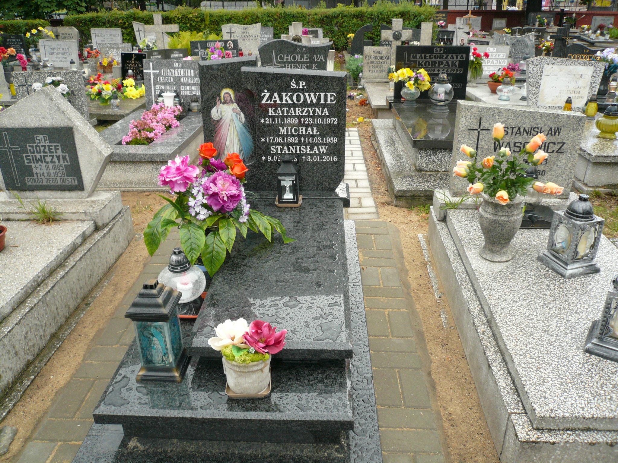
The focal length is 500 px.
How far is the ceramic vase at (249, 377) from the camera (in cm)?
168.0
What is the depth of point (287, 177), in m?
2.63
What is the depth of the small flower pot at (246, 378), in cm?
168.0
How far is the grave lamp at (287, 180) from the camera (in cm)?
269.5
